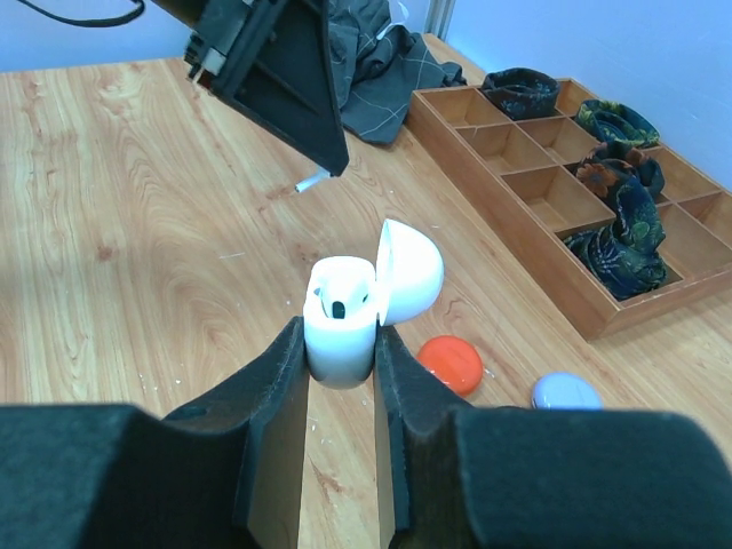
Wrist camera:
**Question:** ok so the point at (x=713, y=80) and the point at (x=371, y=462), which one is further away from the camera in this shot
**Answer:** point at (x=713, y=80)

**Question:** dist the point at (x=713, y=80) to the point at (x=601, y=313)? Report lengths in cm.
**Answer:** 33.7

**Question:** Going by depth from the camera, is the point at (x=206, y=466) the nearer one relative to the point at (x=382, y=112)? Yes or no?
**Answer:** Yes

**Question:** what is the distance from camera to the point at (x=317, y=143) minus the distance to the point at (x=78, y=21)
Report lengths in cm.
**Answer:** -29.9

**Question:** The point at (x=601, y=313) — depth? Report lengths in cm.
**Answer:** 35.9

